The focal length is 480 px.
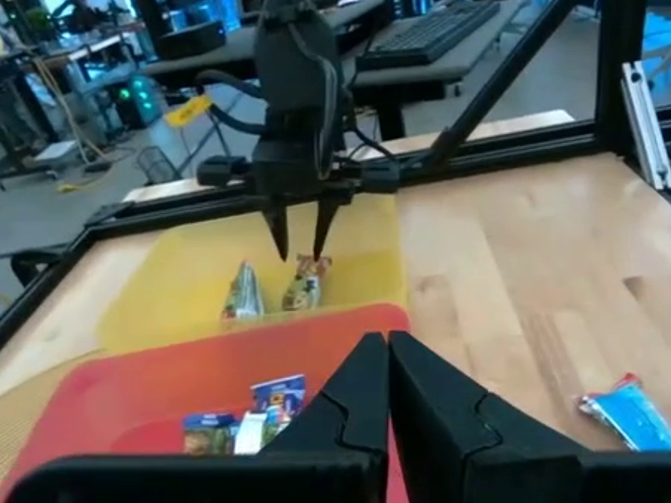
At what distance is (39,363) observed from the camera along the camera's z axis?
491mm

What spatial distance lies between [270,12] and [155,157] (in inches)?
82.22

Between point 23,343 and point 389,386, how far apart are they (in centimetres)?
58.2

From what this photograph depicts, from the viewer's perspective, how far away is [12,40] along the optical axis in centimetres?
403.0

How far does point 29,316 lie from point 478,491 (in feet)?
2.141

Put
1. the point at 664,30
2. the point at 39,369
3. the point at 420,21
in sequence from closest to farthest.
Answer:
the point at 39,369 → the point at 420,21 → the point at 664,30

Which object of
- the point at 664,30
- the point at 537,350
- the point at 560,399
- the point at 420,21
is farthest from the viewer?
the point at 664,30

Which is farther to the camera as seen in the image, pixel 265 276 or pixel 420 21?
pixel 420 21

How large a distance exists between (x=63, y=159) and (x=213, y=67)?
3.814 meters

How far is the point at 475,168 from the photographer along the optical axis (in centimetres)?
64.0

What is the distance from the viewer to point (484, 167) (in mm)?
638

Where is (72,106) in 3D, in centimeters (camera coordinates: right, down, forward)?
(-243.1, -133.8, 445.7)

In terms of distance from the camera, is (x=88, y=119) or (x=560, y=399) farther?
(x=88, y=119)

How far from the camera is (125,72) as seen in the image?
466.1 cm

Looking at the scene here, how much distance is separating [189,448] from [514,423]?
11.98 inches

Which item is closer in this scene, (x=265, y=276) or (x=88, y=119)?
(x=265, y=276)

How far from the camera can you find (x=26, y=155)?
4448 mm

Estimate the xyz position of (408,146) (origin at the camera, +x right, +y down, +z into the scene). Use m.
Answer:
(0.114, -0.164, 0.757)

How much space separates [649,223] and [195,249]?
1.522 ft

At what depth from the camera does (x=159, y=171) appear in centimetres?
213.4

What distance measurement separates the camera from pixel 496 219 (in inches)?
21.18

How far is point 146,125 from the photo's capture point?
15.827ft

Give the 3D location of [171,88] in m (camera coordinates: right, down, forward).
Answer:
(-0.407, -0.405, 1.205)
